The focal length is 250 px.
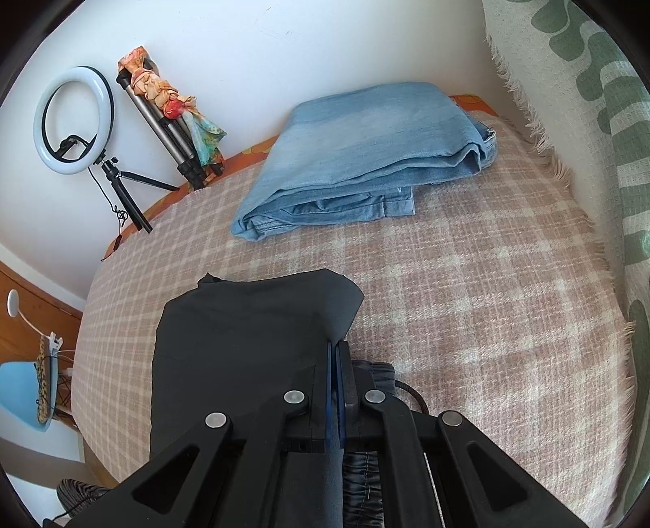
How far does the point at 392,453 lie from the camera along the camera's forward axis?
0.05 m

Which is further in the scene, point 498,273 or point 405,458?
point 498,273

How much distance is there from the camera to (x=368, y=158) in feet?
0.68

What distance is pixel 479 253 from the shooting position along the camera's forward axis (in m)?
0.18

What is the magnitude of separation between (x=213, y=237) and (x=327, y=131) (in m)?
0.21

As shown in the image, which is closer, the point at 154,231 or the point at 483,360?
the point at 483,360

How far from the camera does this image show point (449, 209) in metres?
0.21

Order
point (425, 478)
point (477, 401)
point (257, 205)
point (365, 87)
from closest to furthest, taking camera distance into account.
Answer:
point (425, 478), point (477, 401), point (257, 205), point (365, 87)

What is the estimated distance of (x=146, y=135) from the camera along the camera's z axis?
1.156 ft

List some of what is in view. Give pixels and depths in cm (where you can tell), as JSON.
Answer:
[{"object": "woven checked blanket", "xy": [467, 305], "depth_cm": 16.8}, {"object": "dark pants", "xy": [244, 337]}]

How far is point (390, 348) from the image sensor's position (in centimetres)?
17.7

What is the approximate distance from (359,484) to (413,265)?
0.557ft

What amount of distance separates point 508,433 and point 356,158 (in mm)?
263

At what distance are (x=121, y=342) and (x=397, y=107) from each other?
56.5cm

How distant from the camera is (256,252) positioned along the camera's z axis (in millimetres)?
273

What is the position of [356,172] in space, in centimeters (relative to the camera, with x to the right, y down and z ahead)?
(2.5, -9.6, 20.4)

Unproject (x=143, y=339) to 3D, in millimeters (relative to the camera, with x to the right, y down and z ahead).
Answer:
(-277, 87, 293)

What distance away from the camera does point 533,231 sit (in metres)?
0.17
